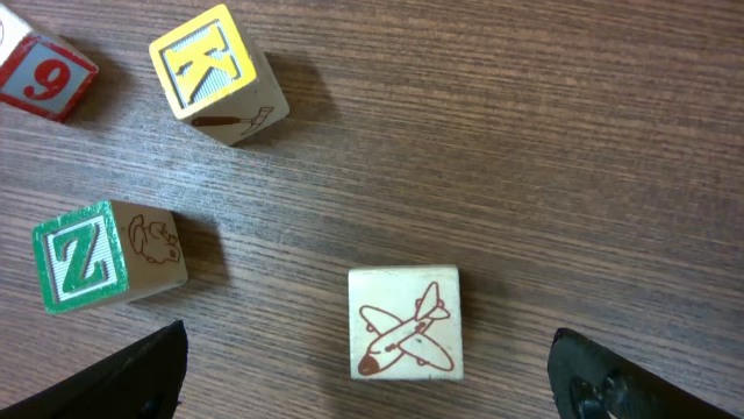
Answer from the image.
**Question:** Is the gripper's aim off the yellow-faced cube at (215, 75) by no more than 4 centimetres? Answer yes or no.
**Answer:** no

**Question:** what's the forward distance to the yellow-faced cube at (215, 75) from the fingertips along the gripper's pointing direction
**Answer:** ~5.1 centimetres

